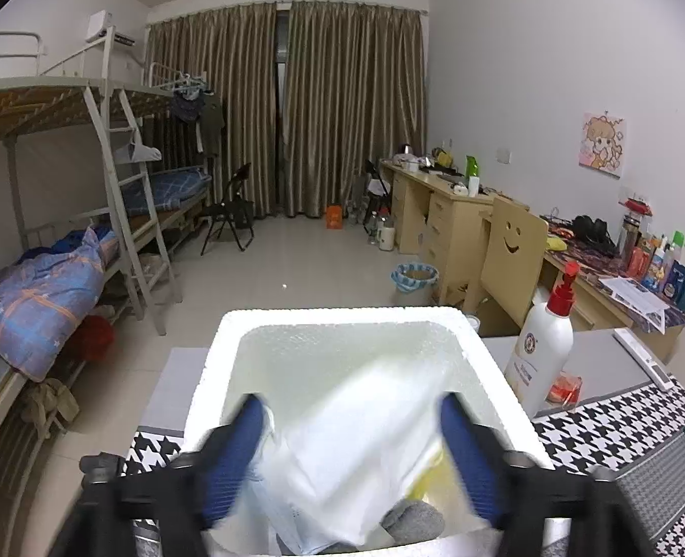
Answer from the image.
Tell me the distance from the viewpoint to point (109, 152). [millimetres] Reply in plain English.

The depth of point (109, 152) is 1118 mm.

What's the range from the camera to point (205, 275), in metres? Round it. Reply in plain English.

From where the picture was taken, point (205, 275) is about 2.27 m away.

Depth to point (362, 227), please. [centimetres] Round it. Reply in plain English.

The camera sees point (362, 227) at a depth of 341 cm.

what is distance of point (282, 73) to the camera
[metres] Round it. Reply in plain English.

From the viewpoint of this photo, point (282, 73) is 3.07 m away.

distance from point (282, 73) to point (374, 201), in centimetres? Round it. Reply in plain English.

Going straight from point (282, 73) to point (374, 201) covers 197 cm.

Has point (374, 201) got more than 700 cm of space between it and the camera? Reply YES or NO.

NO

